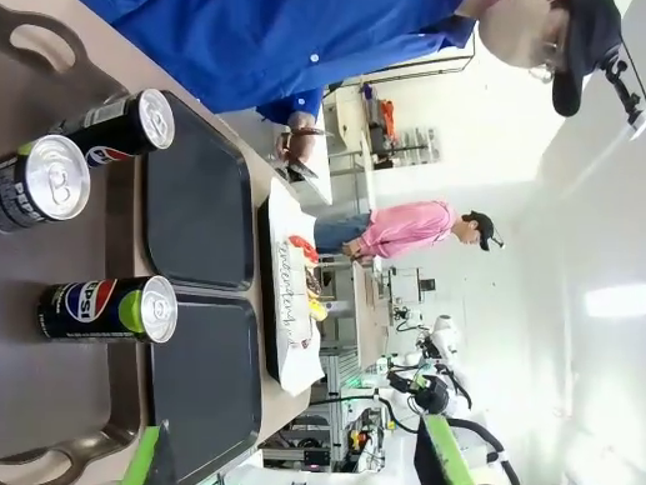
To grasp one of the cans, what opening width is needed?
Approx. 45 mm
How far into the scene is the cans, counting from the camera?
Approx. 320 mm
